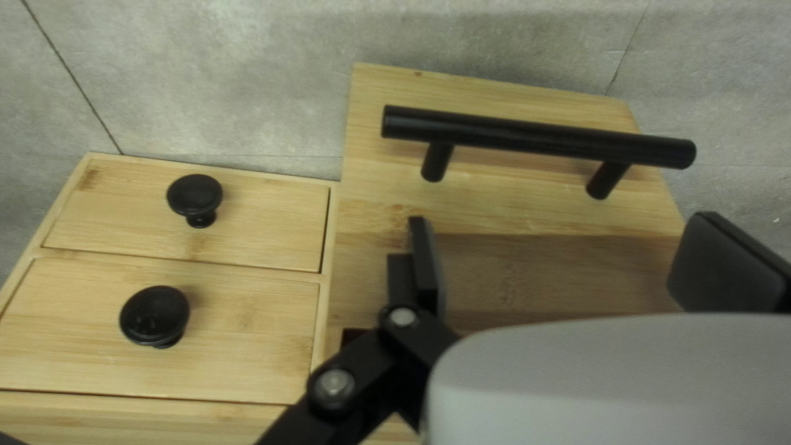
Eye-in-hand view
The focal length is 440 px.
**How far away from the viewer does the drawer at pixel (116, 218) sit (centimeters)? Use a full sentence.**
Seen from the camera, the drawer at pixel (116, 218) lies at a depth of 25.9 cm.

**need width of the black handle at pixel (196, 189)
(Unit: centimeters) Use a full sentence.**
The black handle at pixel (196, 189) has a width of 3.1 cm.

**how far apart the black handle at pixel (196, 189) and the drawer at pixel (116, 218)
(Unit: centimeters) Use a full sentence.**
The distance of the black handle at pixel (196, 189) from the drawer at pixel (116, 218) is about 5.1 cm.

